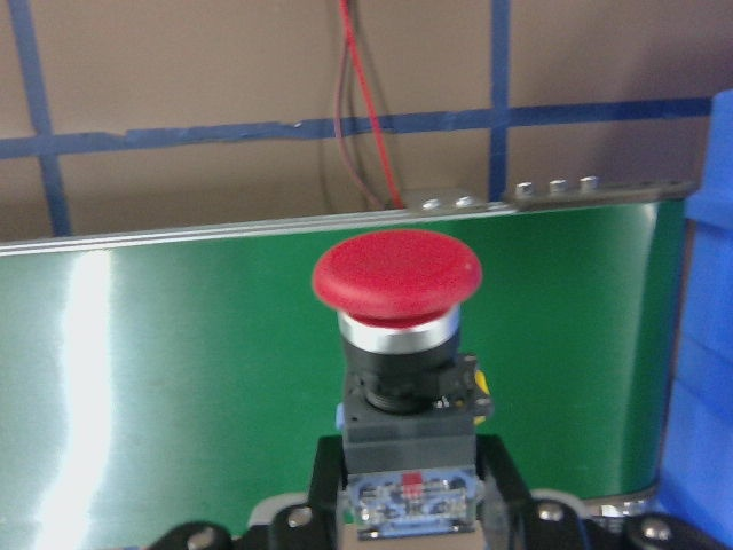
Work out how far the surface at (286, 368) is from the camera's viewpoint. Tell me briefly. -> The surface at (286, 368) has a depth from the camera of 24 cm.
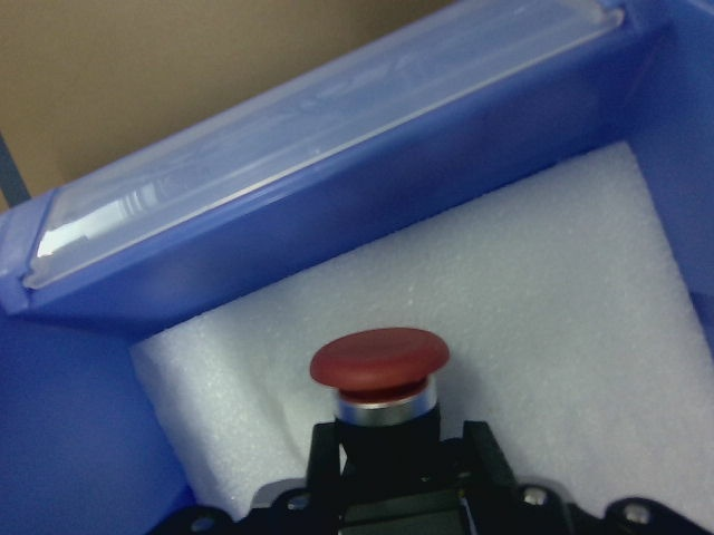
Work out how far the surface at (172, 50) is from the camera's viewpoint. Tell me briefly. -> The surface at (172, 50) has a depth from the camera of 19 cm.
